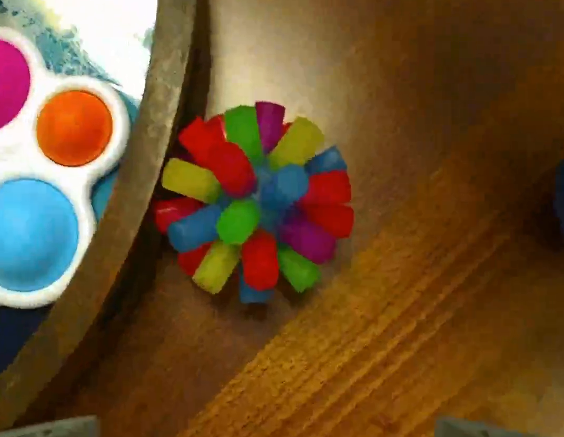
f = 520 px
the outer spiky ball at x=254, y=199 depth value: 18 cm
point x=309, y=76 distance from lens: 24 cm
point x=309, y=76 to point x=195, y=239 straight line: 11 cm
camera-to-point x=358, y=84 distance: 24 cm
